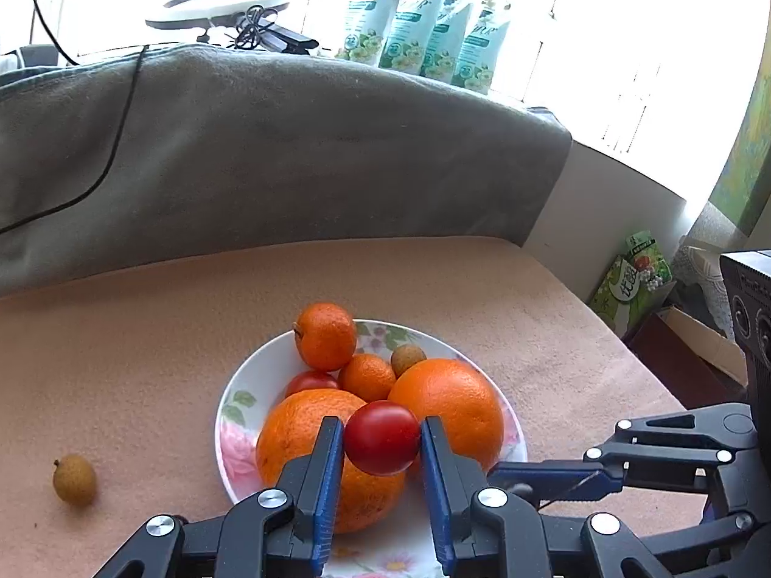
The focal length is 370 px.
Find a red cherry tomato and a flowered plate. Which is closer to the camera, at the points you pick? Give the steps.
Red cherry tomato: at (381, 438), depth ≈ 10.9 cm
Flowered plate: at (225, 414), depth ≈ 18.5 cm
Depths: 10.9 < 18.5
Answer: red cherry tomato
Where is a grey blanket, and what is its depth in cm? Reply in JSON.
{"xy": [243, 159], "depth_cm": 25.1}
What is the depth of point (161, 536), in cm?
6.0
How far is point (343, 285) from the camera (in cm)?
33.4
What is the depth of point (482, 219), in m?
0.446
